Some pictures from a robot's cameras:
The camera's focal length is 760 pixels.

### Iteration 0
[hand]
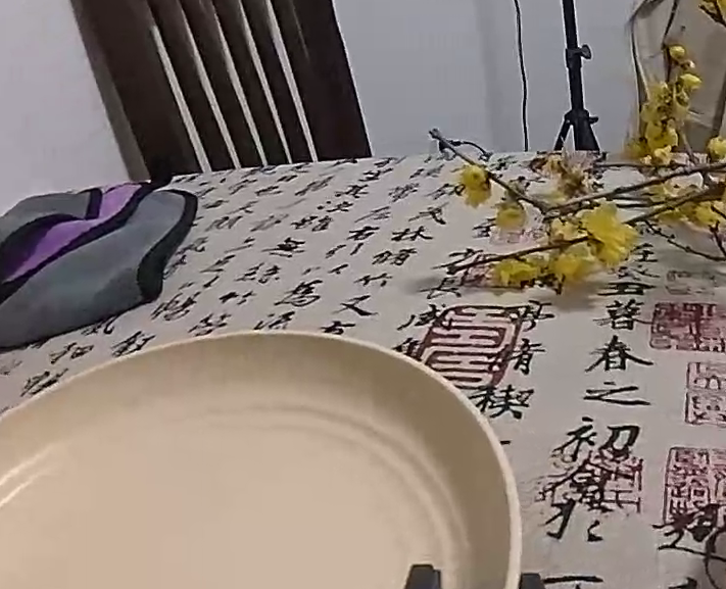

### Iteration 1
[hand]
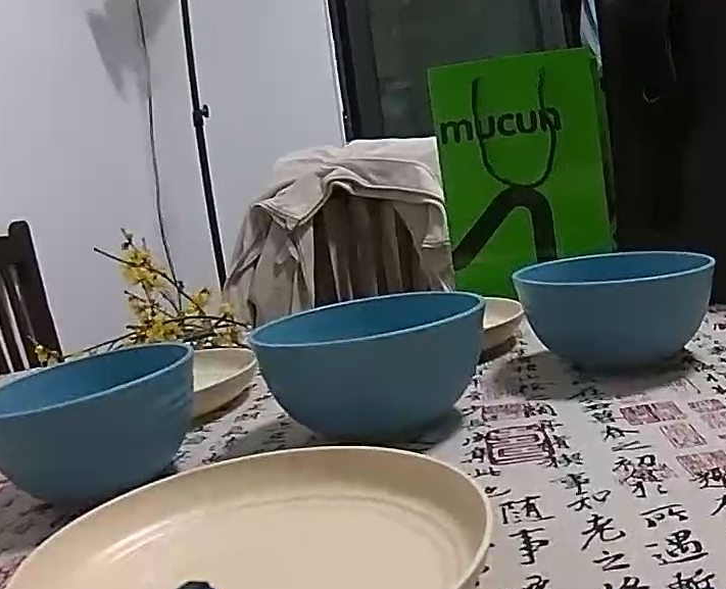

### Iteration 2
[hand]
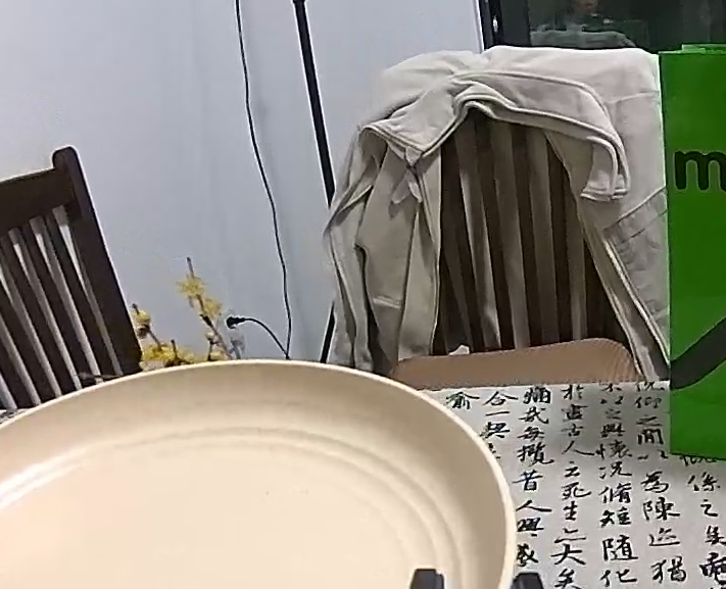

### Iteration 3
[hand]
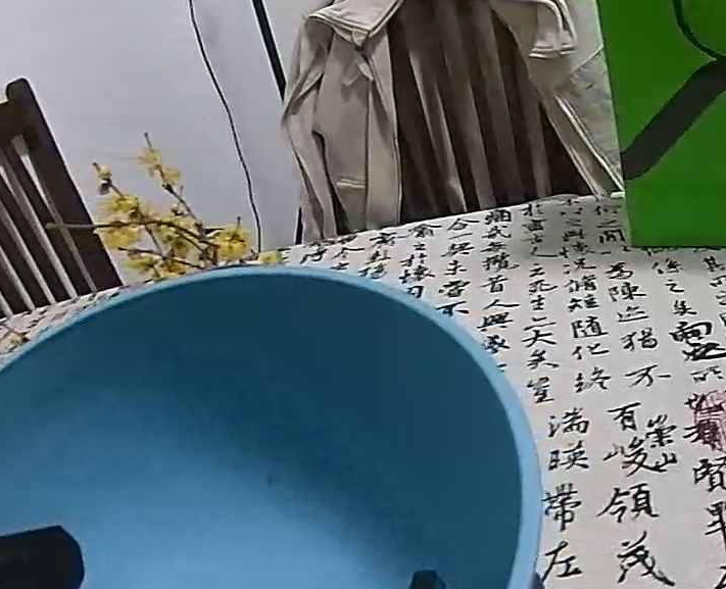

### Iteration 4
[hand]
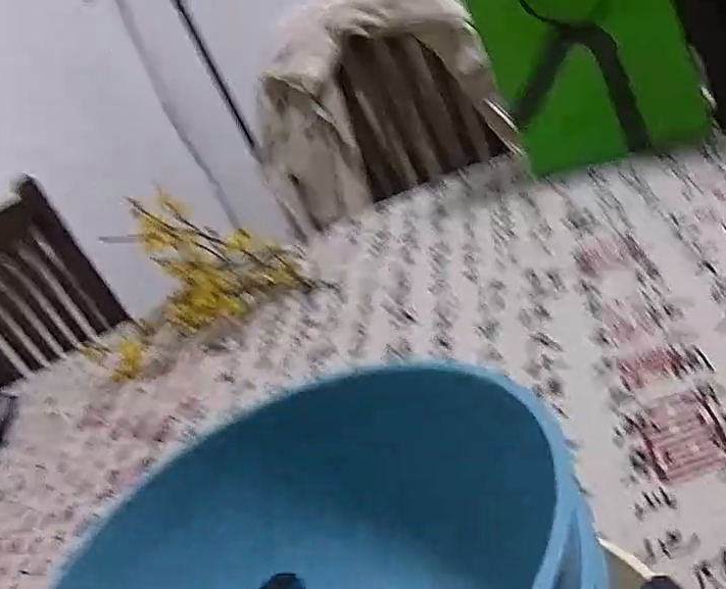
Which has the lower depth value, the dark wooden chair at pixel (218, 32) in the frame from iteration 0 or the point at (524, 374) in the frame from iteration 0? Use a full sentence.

Depth-wise, of the dark wooden chair at pixel (218, 32) in the frame from iteration 0 and the point at (524, 374) in the frame from iteration 0, the nearer is the point at (524, 374) in the frame from iteration 0.

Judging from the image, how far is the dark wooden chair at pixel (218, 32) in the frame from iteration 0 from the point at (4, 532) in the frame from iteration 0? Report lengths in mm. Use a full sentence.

The distance separating the dark wooden chair at pixel (218, 32) in the frame from iteration 0 and the point at (4, 532) in the frame from iteration 0 is roughly 710 mm.

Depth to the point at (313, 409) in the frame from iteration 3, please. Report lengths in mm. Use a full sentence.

The distance from the camera to the point at (313, 409) in the frame from iteration 3 is 187 mm.

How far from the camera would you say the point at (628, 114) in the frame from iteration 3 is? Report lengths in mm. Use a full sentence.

Relative to the camera, the point at (628, 114) in the frame from iteration 3 sits at a depth of 479 mm.

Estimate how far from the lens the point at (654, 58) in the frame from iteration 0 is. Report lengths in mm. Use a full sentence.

From the look of it, the point at (654, 58) in the frame from iteration 0 is 941 mm from the camera.

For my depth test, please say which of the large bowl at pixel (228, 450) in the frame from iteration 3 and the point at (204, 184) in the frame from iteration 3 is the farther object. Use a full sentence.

Of the two, the large bowl at pixel (228, 450) in the frame from iteration 3 and the point at (204, 184) in the frame from iteration 3, the farther is the point at (204, 184) in the frame from iteration 3.

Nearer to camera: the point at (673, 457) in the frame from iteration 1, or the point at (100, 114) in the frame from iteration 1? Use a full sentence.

Between the point at (673, 457) in the frame from iteration 1 and the point at (100, 114) in the frame from iteration 1, the one closer to the camera is the point at (673, 457) in the frame from iteration 1.

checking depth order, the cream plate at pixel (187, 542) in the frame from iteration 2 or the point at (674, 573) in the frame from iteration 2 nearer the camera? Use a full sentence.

The cream plate at pixel (187, 542) in the frame from iteration 2 and the point at (674, 573) in the frame from iteration 2 differ in depth, and the closer of them is the cream plate at pixel (187, 542) in the frame from iteration 2.

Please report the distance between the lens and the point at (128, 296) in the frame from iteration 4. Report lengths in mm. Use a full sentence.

The camera sees the point at (128, 296) in the frame from iteration 4 at a depth of 1662 mm.

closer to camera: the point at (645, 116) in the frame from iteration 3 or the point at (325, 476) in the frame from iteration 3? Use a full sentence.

Checking the point at (645, 116) in the frame from iteration 3 against the point at (325, 476) in the frame from iteration 3, the one with less depth is the point at (325, 476) in the frame from iteration 3.

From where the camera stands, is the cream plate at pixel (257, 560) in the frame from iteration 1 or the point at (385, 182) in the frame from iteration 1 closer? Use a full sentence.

The nearer to the camera, of the cream plate at pixel (257, 560) in the frame from iteration 1 and the point at (385, 182) in the frame from iteration 1, is the cream plate at pixel (257, 560) in the frame from iteration 1.

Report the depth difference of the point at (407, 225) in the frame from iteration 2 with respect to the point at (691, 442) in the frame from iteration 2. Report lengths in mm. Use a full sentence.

Seen from the camera, the point at (407, 225) in the frame from iteration 2 lies further off than the point at (691, 442) in the frame from iteration 2 by about 743 mm.

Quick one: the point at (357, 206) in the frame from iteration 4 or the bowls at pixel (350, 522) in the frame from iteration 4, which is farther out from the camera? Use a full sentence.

When the bowls at pixel (350, 522) in the frame from iteration 4 and the point at (357, 206) in the frame from iteration 4 are compared by camera distance, the farther is the point at (357, 206) in the frame from iteration 4.

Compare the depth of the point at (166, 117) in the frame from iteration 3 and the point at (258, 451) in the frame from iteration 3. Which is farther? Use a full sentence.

Of the point at (166, 117) in the frame from iteration 3 and the point at (258, 451) in the frame from iteration 3, the one with the larger depth is the point at (166, 117) in the frame from iteration 3.

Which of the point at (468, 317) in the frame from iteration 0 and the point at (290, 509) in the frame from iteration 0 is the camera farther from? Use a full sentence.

Of the point at (468, 317) in the frame from iteration 0 and the point at (290, 509) in the frame from iteration 0, the more distant from the viewpoint is the point at (468, 317) in the frame from iteration 0.

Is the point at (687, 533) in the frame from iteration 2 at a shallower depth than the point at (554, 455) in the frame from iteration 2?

yes

